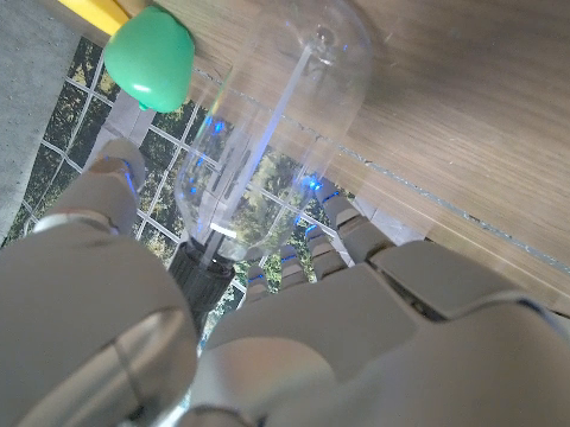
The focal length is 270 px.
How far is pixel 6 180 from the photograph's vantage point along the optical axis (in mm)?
845

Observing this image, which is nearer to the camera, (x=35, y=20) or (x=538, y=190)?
(x=538, y=190)

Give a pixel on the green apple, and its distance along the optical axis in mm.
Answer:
(150,59), 227 mm

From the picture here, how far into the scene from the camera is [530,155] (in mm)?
131

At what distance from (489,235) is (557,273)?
0.217 feet

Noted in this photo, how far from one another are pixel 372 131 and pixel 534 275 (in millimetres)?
279

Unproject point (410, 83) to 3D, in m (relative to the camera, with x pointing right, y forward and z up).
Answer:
(0.063, 0.134, 0.060)

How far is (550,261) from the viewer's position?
0.788 ft

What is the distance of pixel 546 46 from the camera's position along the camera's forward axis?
3.25 inches

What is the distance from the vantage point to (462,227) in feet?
1.005

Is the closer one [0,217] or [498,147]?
[498,147]

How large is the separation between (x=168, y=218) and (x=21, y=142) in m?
0.584

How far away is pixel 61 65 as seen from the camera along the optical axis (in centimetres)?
82.4

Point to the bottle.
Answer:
(268,119)

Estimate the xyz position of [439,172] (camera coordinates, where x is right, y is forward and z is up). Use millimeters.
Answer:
(121, 207, 29)

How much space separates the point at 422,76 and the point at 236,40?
0.144m

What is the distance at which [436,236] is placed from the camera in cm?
43.9

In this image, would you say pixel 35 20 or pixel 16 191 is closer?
pixel 35 20

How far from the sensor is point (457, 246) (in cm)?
41.0
